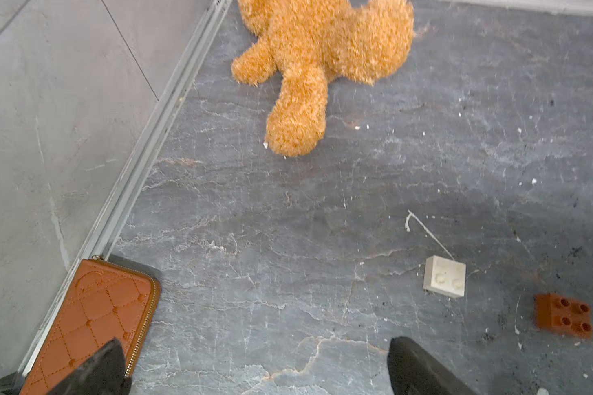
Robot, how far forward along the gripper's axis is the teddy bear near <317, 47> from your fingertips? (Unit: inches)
13.2 inches forward.
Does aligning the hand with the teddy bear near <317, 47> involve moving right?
yes
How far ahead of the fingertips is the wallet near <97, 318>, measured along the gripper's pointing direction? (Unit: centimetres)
Something like 14.6 centimetres.
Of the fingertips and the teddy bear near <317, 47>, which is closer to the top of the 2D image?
The teddy bear near <317, 47> is closer to the top edge than the fingertips.
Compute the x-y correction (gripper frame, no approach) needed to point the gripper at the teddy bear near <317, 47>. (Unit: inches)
The alignment correction needed for the teddy bear near <317, 47> in the gripper frame is 3.0 inches to the right and 3.9 inches up.
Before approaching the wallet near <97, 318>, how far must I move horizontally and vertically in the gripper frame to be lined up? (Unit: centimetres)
To center the wallet near <97, 318> on the tool axis, the gripper moves 17.2 centimetres to the left and 14.3 centimetres down.
